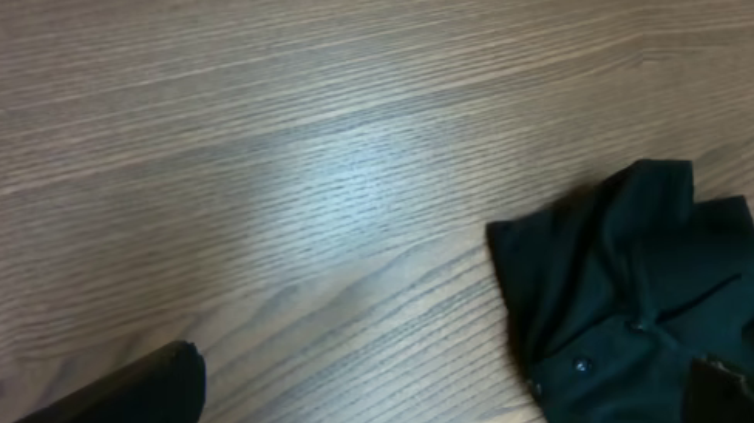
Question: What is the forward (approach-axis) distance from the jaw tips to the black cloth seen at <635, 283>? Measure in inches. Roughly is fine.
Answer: About 7 inches.

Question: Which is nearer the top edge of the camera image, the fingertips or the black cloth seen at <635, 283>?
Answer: The black cloth seen at <635, 283>.

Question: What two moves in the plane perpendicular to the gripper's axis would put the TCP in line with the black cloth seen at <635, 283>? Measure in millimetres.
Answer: 111 millimetres right, 104 millimetres down.

